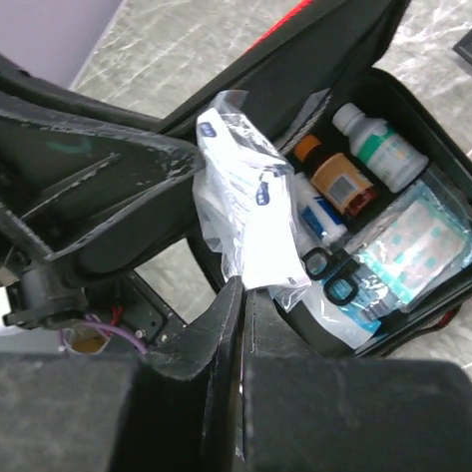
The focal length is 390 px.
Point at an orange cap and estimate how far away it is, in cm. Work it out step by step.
Position in the image: (303, 152)
Edge pixels: (297, 156), (315, 137)
Size in pixels = sqrt((315 - 297)**2 + (156 - 137)**2) = 26 px
Physical size ~ 2.8 cm
Depth = focal length * physical size / size in pixels = 390 * 2.8 / 26 = 42.0 cm
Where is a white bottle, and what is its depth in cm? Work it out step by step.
Position in the image: (378, 147)
Edge pixels: (339, 109), (413, 178)
Size in pixels = sqrt((413 - 339)**2 + (178 - 109)**2) = 101 px
Physical size ~ 10.7 cm
Depth = focal length * physical size / size in pixels = 390 * 10.7 / 101 = 41.3 cm
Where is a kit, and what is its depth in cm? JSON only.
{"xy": [467, 239], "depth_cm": 37.5}
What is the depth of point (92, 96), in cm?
57.2
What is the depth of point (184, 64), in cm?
52.3
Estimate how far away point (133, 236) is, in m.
0.22
